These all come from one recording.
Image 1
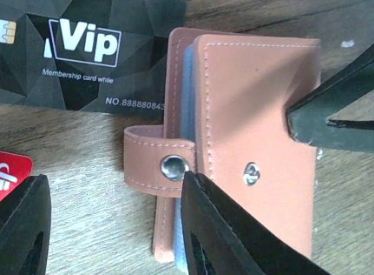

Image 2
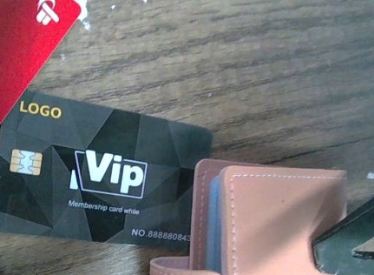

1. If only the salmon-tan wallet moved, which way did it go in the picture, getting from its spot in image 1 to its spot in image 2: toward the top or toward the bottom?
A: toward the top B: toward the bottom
B
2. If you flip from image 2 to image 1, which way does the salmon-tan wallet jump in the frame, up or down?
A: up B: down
A
